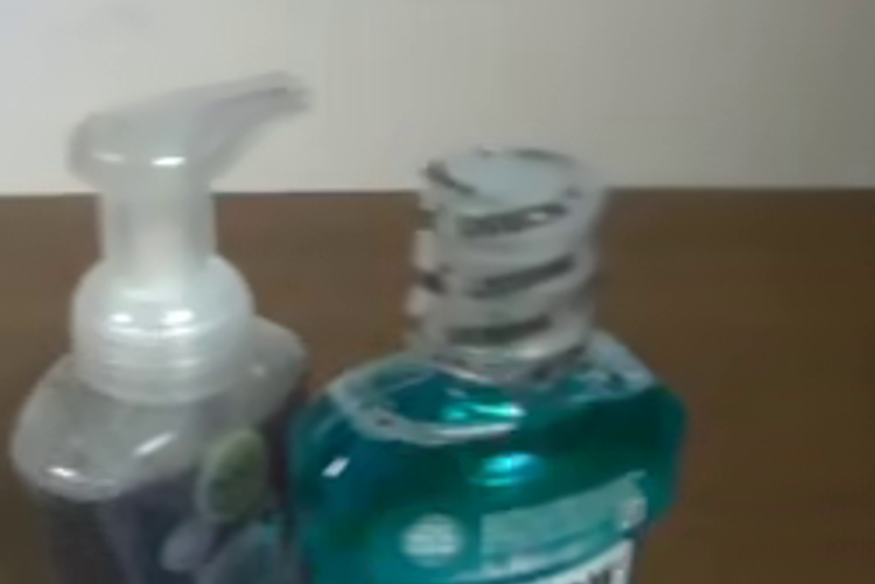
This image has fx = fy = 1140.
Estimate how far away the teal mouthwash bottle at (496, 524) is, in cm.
22.5
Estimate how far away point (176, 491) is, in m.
0.257
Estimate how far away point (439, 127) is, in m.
0.612
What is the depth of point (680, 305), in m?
0.509
